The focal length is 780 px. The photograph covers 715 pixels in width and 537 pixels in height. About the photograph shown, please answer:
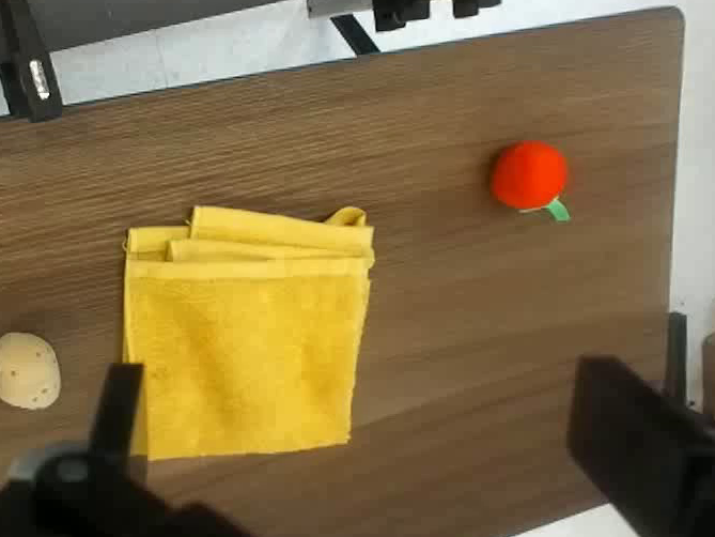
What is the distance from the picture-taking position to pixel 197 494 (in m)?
0.586

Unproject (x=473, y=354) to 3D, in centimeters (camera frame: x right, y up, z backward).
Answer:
(9.3, -7.1, -66.6)

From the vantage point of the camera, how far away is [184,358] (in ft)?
1.826

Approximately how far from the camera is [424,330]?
0.639 metres

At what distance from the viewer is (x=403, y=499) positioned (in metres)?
0.673

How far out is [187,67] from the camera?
1.226 meters

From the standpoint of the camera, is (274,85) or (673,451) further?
(274,85)

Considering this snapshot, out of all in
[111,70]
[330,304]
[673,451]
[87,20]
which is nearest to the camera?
[673,451]

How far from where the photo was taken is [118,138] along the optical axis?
1.632 ft

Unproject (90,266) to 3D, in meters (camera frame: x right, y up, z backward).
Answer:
(-0.180, 0.001, -0.509)

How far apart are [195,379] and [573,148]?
1.143ft

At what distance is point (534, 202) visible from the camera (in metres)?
0.630

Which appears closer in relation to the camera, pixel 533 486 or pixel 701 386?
pixel 533 486

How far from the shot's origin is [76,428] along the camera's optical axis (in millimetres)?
533

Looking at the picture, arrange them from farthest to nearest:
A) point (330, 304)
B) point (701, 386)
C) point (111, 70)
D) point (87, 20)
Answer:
point (701, 386), point (111, 70), point (330, 304), point (87, 20)

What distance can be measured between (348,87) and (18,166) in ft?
0.764

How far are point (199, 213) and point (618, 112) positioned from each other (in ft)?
1.147

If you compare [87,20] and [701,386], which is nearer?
[87,20]

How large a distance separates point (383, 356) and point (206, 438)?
0.501 feet

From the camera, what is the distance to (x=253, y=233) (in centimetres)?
55.5

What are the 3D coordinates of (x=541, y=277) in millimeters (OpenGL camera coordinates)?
(147, -8, -675)

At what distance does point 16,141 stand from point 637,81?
479 mm

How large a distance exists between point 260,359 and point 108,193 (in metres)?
0.169
